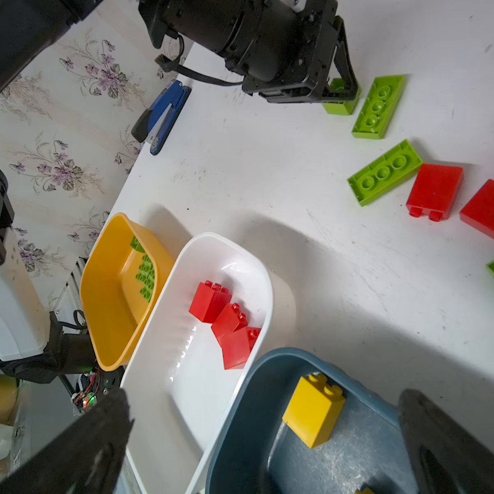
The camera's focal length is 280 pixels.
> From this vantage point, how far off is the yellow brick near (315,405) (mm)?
approx. 224 millimetres
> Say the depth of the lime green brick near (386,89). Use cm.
approx. 29.7 centimetres
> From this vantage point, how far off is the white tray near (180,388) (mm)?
approx. 372 millimetres
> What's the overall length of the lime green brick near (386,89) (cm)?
approx. 7.1 centimetres
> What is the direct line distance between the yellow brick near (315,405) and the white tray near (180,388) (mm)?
approx. 220 millimetres
